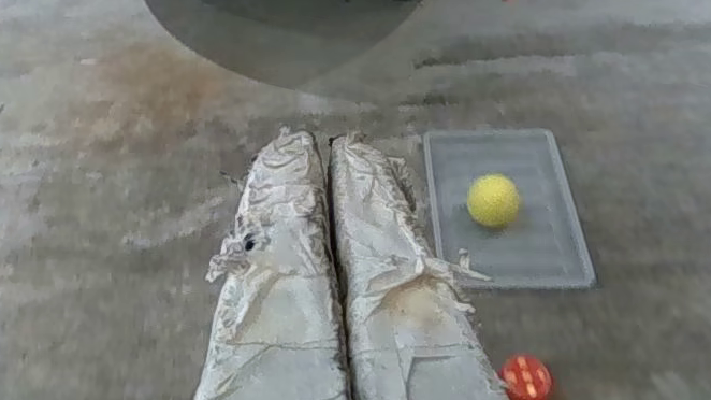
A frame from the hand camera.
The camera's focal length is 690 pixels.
Which sits closer to the camera, the red die or the tennis ball, in this frame?

The red die

The tennis ball: how wide? Roughly is fine.

About 6 cm

To pick up the flat ribbed lid, how wide is it across? Roughly is fine.

About 19 cm

From the camera, how far is the flat ribbed lid? Roughly is fine.

About 86 cm

